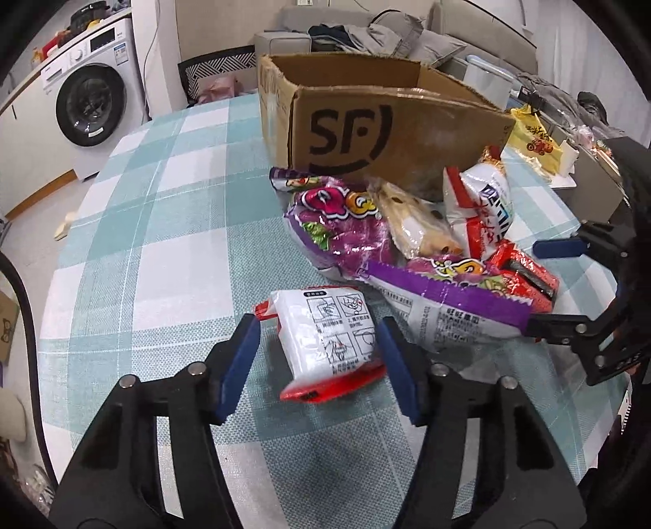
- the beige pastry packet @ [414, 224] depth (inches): 6.7
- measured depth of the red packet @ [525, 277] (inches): 6.1
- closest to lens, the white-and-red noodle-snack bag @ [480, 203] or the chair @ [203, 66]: white-and-red noodle-snack bag
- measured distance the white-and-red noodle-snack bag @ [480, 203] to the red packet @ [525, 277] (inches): 2.9
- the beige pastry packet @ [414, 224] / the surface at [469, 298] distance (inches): 3.1
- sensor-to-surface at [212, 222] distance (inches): 9.3
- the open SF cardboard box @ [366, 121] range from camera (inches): 6.5
